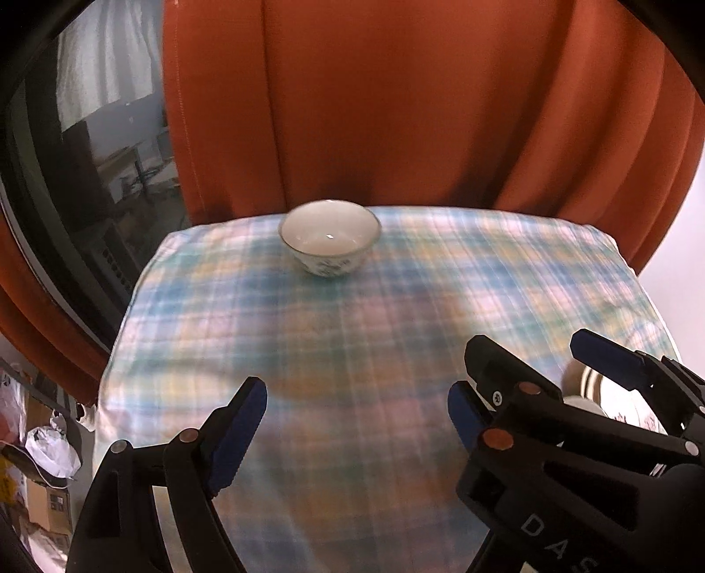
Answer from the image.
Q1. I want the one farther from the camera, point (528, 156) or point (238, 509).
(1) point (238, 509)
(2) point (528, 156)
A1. 2

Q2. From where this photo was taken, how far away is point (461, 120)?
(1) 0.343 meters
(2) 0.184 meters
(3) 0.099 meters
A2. 1

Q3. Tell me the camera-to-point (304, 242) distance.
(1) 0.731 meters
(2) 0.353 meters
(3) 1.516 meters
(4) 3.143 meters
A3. 2

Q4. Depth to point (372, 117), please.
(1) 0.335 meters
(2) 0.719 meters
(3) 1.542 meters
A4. 1

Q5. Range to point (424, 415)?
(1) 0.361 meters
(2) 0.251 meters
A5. 2

